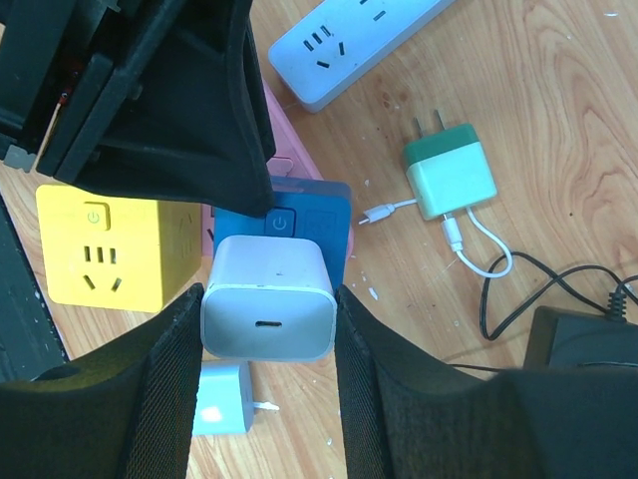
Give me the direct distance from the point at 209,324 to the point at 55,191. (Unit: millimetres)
roughly 109 millimetres
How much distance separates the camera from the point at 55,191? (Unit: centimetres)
18.2 centimetres, roughly.
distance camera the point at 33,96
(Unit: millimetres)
It's 100 millimetres away.
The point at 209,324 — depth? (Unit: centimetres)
The depth is 13.1 centimetres.
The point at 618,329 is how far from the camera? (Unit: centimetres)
23.9 centimetres, roughly.
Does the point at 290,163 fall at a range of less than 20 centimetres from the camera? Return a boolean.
False
